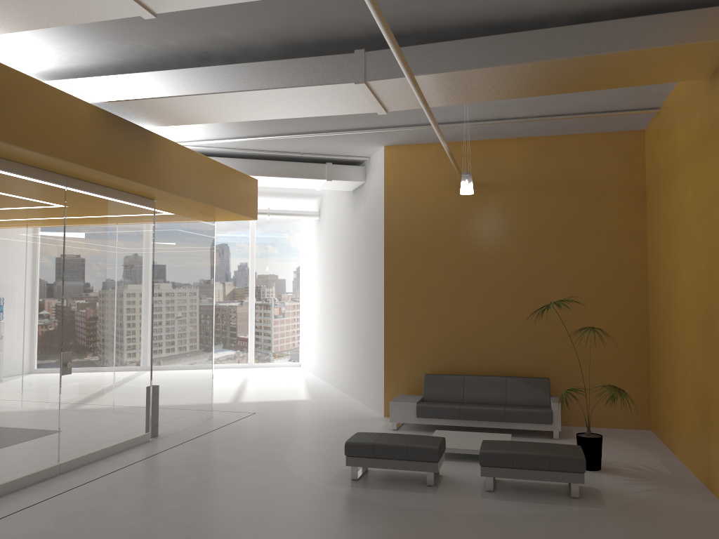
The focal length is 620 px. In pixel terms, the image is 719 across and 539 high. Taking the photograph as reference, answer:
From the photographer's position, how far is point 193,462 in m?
7.33

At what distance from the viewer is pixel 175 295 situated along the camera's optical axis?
29.7ft

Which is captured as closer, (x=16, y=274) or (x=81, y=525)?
(x=81, y=525)

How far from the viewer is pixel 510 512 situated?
5.60 metres

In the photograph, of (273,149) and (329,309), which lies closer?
(273,149)

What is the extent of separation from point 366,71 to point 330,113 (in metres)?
1.12

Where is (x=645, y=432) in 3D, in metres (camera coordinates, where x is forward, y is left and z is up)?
(9.04, -4.15, -2.37)

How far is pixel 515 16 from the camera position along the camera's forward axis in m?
5.69

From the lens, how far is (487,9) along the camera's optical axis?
556cm

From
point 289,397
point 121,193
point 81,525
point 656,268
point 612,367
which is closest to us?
point 81,525

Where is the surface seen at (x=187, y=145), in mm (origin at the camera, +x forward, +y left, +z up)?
(10456, 2895, 2081)

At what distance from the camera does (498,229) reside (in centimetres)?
990

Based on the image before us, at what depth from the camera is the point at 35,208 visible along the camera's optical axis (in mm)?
6504

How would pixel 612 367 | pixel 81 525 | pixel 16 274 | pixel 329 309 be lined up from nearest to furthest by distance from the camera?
pixel 81 525, pixel 16 274, pixel 612 367, pixel 329 309

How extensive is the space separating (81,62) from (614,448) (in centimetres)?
791

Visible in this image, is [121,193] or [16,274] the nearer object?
[16,274]

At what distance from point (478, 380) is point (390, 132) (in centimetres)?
403

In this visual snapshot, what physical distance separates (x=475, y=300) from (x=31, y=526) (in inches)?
268

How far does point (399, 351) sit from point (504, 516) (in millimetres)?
4817

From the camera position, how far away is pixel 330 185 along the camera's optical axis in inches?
470

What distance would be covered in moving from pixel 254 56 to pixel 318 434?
17.0 ft

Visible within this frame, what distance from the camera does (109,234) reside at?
25.1ft

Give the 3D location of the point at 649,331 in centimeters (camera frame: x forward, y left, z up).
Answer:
(926, -431, -92)
